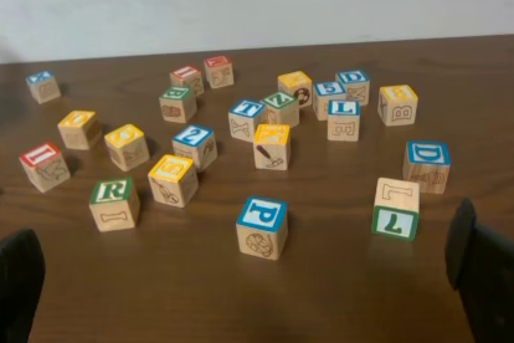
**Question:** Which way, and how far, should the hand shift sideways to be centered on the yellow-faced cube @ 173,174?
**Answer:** left 5.8cm

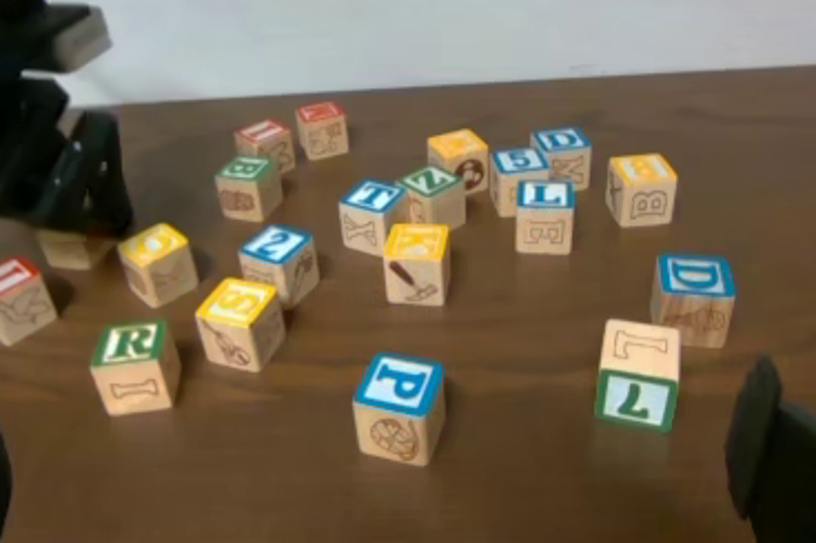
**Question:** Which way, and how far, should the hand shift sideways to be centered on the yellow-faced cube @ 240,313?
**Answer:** left 5.8cm

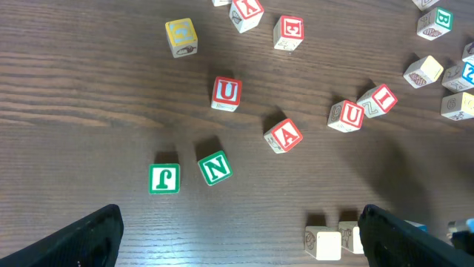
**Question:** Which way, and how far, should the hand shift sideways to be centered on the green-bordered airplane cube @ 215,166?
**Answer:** left 2.5cm

